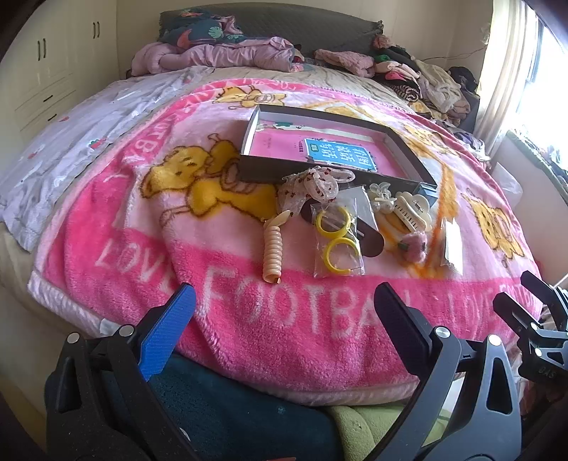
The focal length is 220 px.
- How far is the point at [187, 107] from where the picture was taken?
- 44.9cm
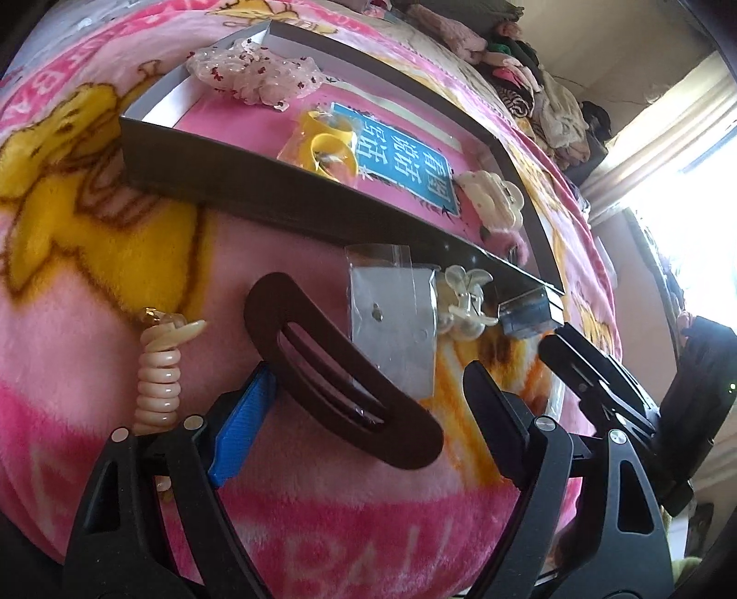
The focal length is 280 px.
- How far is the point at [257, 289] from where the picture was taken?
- 11.0cm
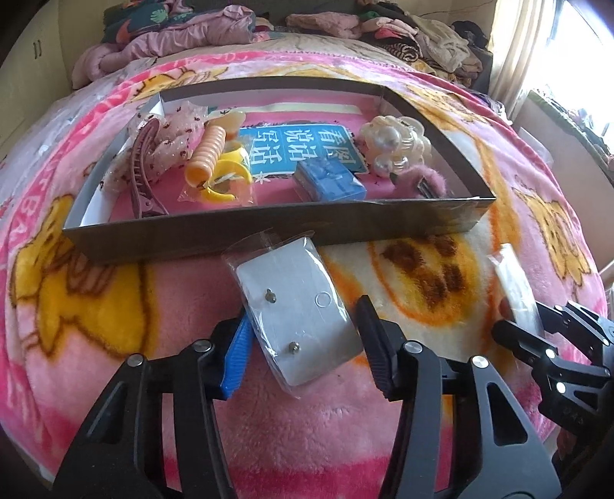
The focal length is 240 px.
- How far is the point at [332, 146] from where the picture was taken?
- 20.4cm
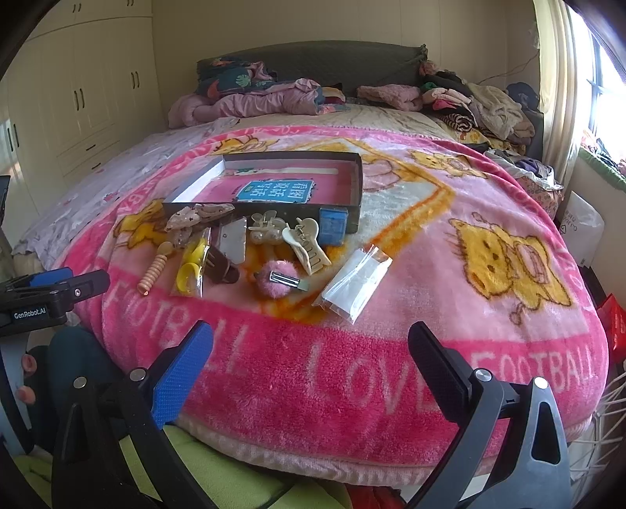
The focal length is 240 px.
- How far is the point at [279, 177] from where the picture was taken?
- 44.6cm
